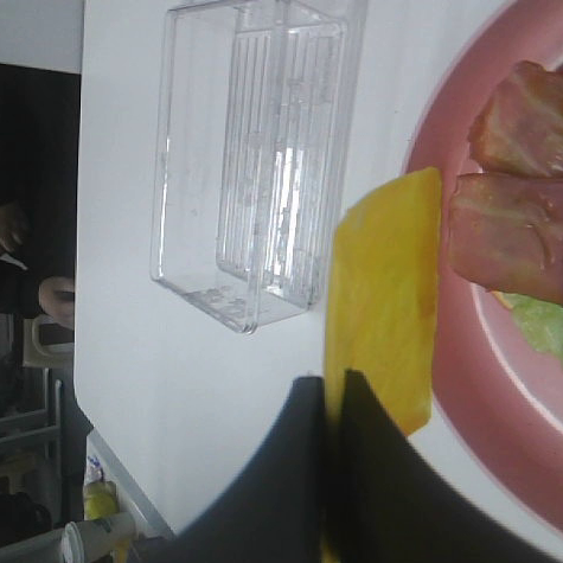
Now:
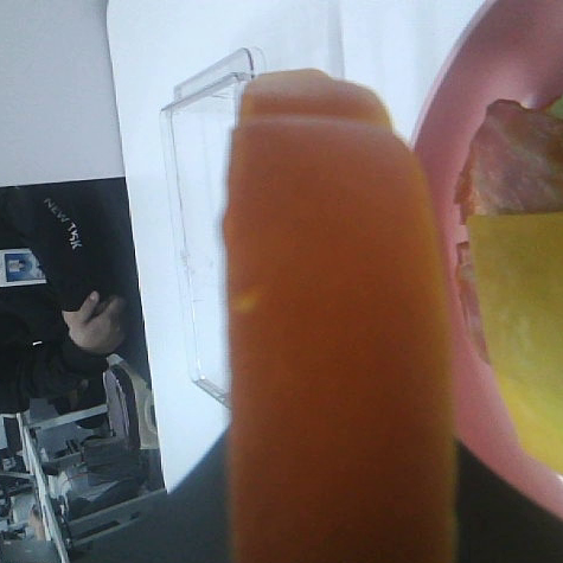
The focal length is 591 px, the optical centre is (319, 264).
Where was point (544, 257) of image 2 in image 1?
[542, 192]
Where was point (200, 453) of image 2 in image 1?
[128, 358]
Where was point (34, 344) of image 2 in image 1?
out of view
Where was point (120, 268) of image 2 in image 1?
[41, 172]
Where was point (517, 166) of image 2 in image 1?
[532, 117]
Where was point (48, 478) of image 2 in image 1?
out of view
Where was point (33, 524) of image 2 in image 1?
out of view
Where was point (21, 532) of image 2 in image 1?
out of view
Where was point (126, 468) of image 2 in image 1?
out of view
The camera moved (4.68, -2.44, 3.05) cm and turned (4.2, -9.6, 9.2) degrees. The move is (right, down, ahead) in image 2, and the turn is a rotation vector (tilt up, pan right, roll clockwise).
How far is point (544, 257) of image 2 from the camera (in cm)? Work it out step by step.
Match in image 1: (542, 192)
Lens distortion: small
Without the rotation = (542, 192) rotated by (-4.2, 9.6, -9.2) degrees = (648, 186)
Shift in x = 648 - 544 = 104 px
Pixels from centre = 648 - 319 = 329 px
Depth = (focal length × move right - pixels from centre × move ahead) / shift = (591 × 4.68 - 329 × 3.05) / 104 = (2765.88 - 1003.45) / 104 = 1762.43 / 104 = 16.9 cm
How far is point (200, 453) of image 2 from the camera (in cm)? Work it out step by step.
Match in image 1: (128, 358)
Lens distortion: small
Without the rotation = (128, 358) rotated by (-4.2, 9.6, -9.2) degrees = (250, 420)
Shift in x = 250 - 200 = 50 px
Pixels from centre = 250 - 319 = -69 px
Depth = (focal length × move right - pixels from centre × move ahead) / shift = (591 × 4.68 - (-69) × 3.05) / 50 = (2765.88 - (-210.45)) / 50 = 2976.33 / 50 = 59.5 cm
